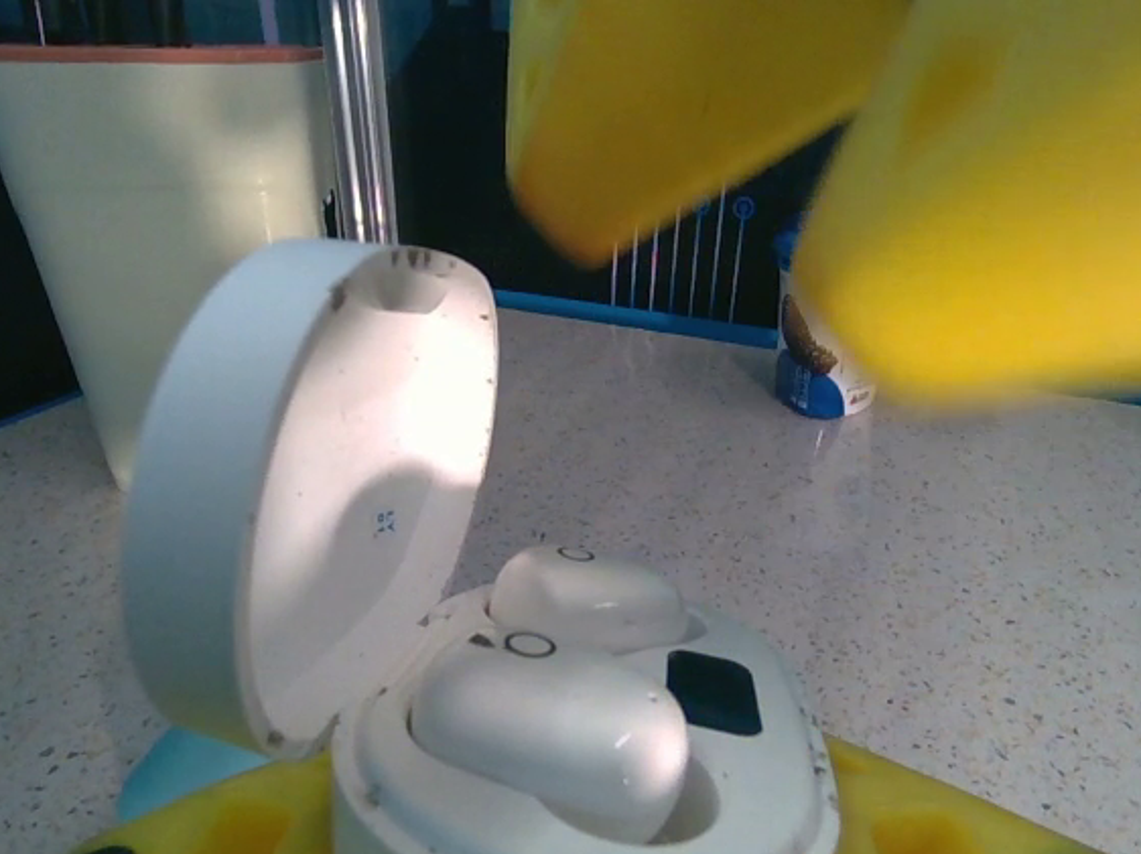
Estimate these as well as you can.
Of two statements, 'the charging case at pixel (319, 431) is left of the centre' and 'the charging case at pixel (319, 431) is right of the centre', which is false, the second or the first?
the second
Moving the charging case at pixel (319, 431) away from the photo's centre by pushing: which side is the pusher on, right or left?
right
